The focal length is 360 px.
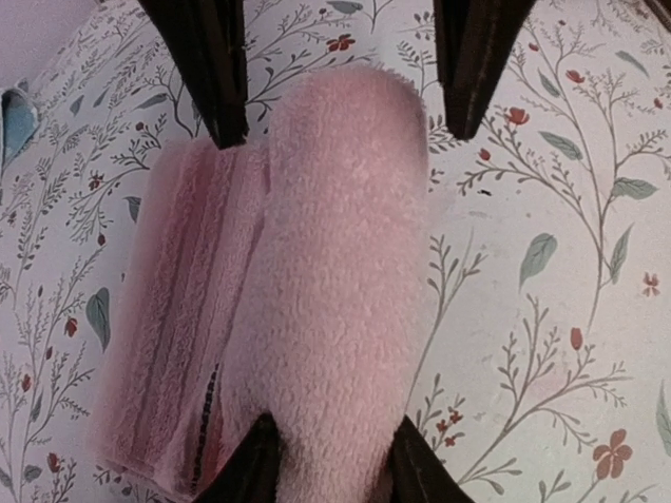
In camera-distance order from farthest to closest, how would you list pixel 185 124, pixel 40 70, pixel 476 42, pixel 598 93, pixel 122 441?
pixel 40 70
pixel 185 124
pixel 598 93
pixel 122 441
pixel 476 42

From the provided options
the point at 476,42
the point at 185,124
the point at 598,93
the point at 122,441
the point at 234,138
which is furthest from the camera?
the point at 185,124

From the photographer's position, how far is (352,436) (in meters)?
0.08

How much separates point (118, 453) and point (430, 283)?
155mm

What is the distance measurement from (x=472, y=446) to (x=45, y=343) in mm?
220

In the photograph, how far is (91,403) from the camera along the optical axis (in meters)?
0.14

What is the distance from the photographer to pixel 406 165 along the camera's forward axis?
0.10 metres

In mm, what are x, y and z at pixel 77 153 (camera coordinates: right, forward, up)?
(-196, 218, 74)

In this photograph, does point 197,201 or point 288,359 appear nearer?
point 288,359

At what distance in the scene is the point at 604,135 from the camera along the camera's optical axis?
0.14 meters

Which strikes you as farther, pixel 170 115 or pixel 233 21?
pixel 170 115

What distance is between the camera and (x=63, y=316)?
160 mm

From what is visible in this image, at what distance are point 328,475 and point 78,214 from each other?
0.21 metres

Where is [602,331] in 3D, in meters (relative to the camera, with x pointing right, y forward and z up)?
(0.100, 0.107, -0.030)

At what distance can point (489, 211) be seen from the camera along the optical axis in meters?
0.14

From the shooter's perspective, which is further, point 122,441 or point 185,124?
point 185,124

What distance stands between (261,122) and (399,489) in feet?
0.57

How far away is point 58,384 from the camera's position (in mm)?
145

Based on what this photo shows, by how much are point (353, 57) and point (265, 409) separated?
18.7cm

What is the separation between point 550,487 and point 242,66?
0.551 feet

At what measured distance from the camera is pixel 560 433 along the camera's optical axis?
9.8 centimetres

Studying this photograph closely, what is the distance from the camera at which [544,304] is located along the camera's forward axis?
0.12 metres

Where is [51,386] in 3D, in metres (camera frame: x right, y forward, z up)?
(-0.156, 0.145, -0.075)
